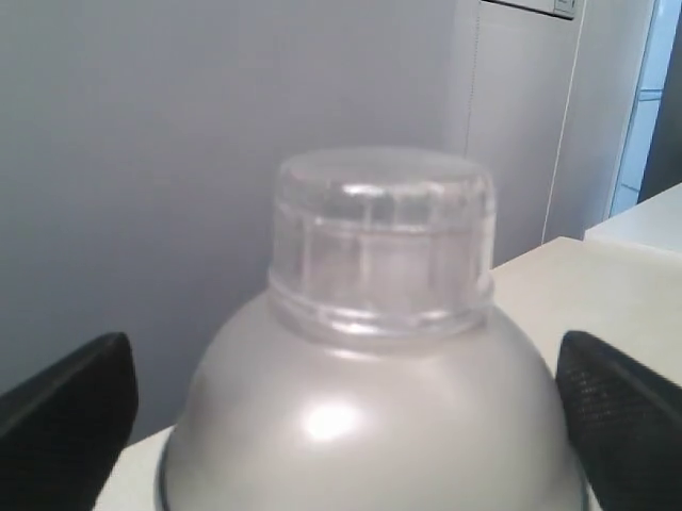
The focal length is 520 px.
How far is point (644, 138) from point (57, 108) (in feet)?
7.234

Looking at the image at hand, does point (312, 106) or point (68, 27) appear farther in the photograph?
point (312, 106)

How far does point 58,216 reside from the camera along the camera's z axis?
0.579 meters

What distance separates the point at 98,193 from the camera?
1.975 ft

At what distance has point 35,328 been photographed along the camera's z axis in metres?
0.597

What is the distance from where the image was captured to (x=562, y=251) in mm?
748

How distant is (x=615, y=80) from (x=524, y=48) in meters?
0.750

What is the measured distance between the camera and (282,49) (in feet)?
2.375

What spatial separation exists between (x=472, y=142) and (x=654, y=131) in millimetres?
1303

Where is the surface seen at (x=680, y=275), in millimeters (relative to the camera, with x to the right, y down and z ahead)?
(434, 55, 675)

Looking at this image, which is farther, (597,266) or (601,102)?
(601,102)

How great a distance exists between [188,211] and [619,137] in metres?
1.888

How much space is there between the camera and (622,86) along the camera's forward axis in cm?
192.6

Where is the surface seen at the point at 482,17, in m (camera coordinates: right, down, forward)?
(0.298, -0.448, 1.103)

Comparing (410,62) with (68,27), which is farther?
(410,62)

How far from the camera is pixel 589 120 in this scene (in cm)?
175.0

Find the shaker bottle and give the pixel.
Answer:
(362, 405)

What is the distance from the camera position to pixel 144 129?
24.36 inches
